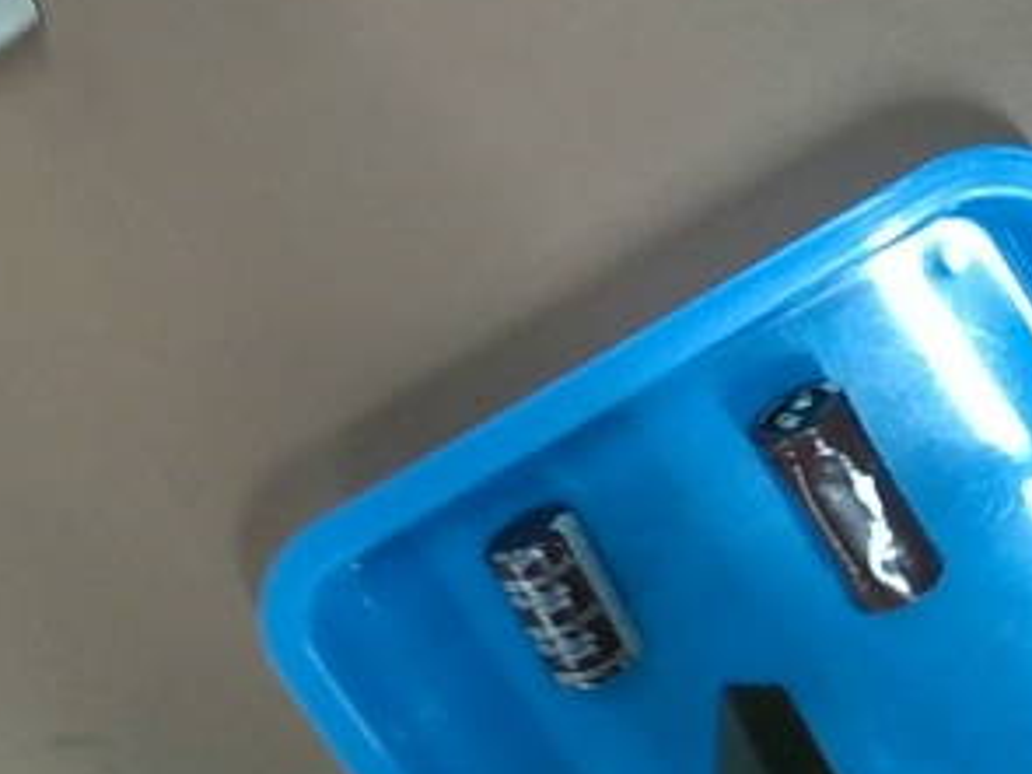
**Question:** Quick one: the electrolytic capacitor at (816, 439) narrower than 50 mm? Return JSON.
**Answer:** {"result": true}

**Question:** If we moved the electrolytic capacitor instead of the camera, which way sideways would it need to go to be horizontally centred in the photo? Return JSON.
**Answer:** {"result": "left"}

